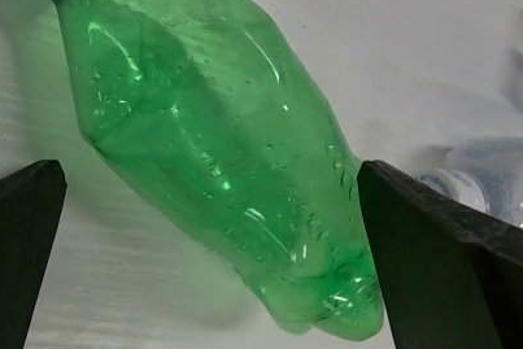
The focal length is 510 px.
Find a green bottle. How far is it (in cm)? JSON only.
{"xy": [196, 101], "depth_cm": 12.8}
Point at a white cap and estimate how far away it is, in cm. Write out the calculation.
Position in the image: (453, 184)
Edges: (425, 171), (486, 198)
Apparent span = sqrt((486 - 425)^2 + (198 - 171)^2) = 67 px
Physical span: about 2.5 cm
Depth = focal length * physical span / apparent span = 510 * 2.5 / 67 = 19.0 cm
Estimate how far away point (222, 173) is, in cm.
13.2
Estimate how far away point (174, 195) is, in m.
0.134
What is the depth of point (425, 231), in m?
0.102
